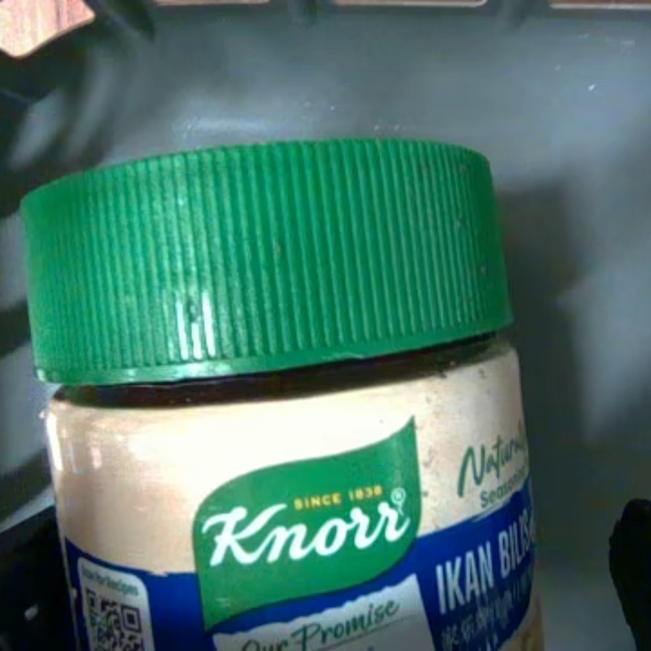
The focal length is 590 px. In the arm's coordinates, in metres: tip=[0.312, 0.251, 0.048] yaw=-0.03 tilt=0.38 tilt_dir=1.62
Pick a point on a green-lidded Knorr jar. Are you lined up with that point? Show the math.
Green-lidded Knorr jar: pixel (292, 472)
Where the gripper would land: (345, 533)
Offset right in the image ≈ -0.005 m
Offset up in the image ≈ 0.020 m
Image right, in the arm's axes = (cos(yaw), sin(yaw)) = (cos(-0.03), sin(-0.03)) = (1.000, -0.030)
Image up, in the arm's axes = (-sin(yaw), cos(yaw)) = (0.030, 1.000)
Move = offset right · image right + offset up · image up = -0.005 · (1.000, -0.030) + 0.020 · (0.030, 1.000) = (-0.004, 0.020) m
Target = tip + move = (0.312, 0.251) + (-0.004, 0.020) = (0.308, 0.271) m
Length of the move = √((-0.004)² + 0.020²) = 0.02040 m
Lined up (within 0.02 m)? 0.02040 ≥ 0.02, so no
